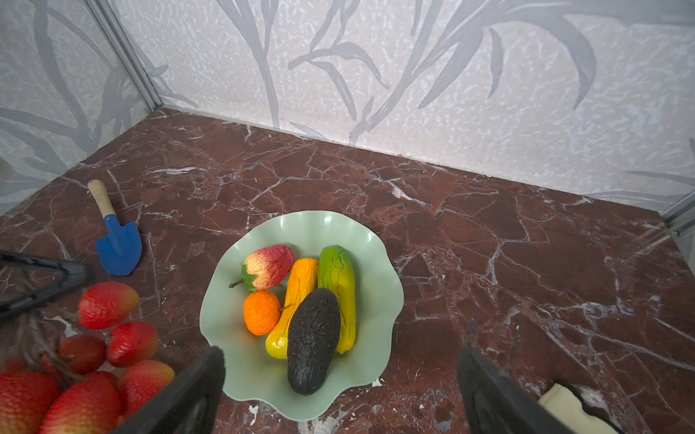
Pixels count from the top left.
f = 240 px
Measure the surface at (438, 220) to the surface at (414, 100), straight line. I need it in cm. Format: JSON

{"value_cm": 22.3}

The surface at (438, 220) closer than the surface at (383, 172)? Format: JSON

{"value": true}

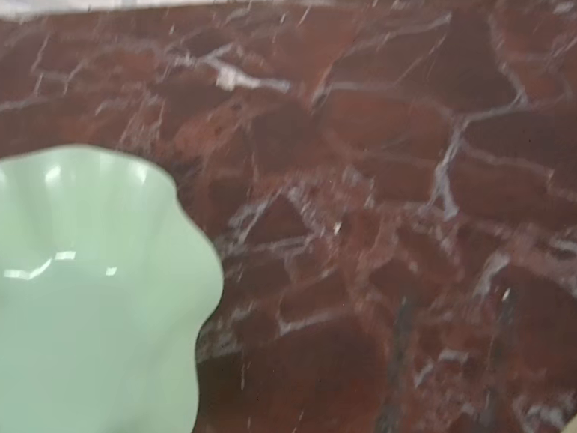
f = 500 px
Measure the surface at (160, 104) to the surface at (89, 305), straight line. I need it in cm. Format: JSON

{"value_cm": 17.9}

The surface at (89, 305) closer than the surface at (365, 0)? Format: JSON

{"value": true}

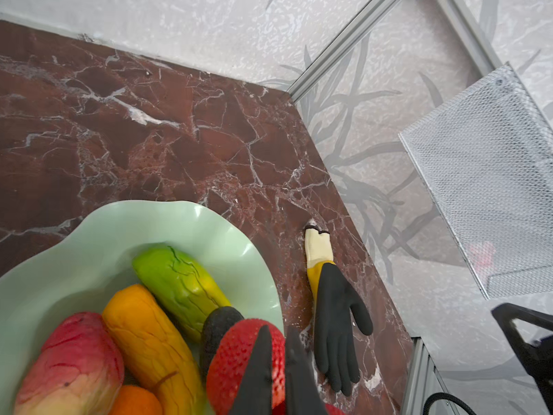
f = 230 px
Measure the surface at (271, 372) to the surface at (155, 78), straight line. I need it in cm. Format: JSON

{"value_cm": 40.2}

The surface at (418, 48) closer than the surface at (54, 294)? Format: JSON

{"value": false}

